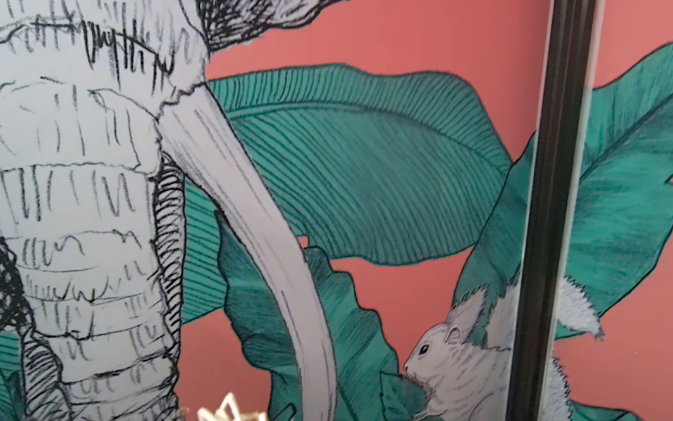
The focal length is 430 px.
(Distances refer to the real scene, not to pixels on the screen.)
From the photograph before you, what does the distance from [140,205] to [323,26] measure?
0.217 m

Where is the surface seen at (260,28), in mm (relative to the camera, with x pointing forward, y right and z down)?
(367, -65, -143)

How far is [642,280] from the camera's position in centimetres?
43.9

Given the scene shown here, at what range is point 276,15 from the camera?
370 mm

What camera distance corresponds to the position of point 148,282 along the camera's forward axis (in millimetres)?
374

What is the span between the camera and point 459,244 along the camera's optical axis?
1.635 ft

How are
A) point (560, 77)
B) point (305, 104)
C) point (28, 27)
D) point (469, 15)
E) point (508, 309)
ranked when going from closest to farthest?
point (28, 27) → point (305, 104) → point (469, 15) → point (560, 77) → point (508, 309)

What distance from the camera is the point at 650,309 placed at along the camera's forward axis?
1.417ft

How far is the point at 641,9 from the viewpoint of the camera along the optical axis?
1.416 feet

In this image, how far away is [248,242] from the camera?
15.73 inches

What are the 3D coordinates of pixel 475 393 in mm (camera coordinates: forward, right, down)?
(560, 185, 229)

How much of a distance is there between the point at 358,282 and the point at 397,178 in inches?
4.36

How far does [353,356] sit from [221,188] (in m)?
0.230

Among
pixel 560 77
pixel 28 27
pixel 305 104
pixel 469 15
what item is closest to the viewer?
pixel 28 27

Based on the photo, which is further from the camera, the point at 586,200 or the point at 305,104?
the point at 586,200

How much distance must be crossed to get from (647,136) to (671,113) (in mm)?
27

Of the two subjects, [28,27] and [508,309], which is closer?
[28,27]

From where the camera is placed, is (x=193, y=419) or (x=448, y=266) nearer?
(x=193, y=419)

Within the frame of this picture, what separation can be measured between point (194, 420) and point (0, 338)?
0.183 metres

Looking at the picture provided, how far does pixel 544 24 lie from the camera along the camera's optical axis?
48.3cm

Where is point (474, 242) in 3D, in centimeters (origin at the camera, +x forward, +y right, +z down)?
(50.6, 16.3, 3.7)

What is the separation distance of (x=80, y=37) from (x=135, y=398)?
0.293 metres

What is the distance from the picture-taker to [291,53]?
38.1cm
